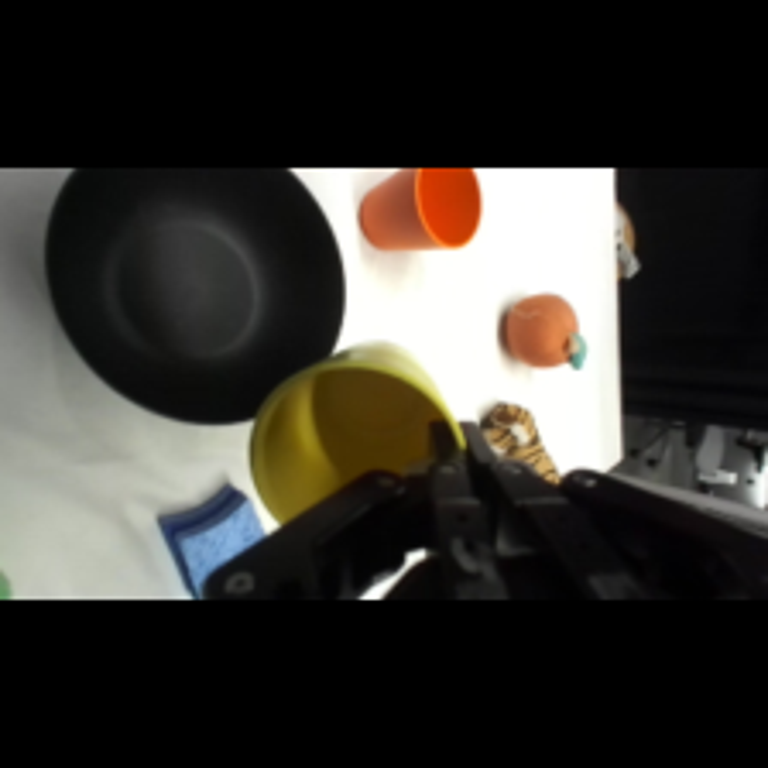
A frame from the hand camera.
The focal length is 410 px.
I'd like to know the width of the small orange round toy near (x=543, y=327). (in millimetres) 85
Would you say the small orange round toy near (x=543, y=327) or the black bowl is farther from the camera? small orange round toy
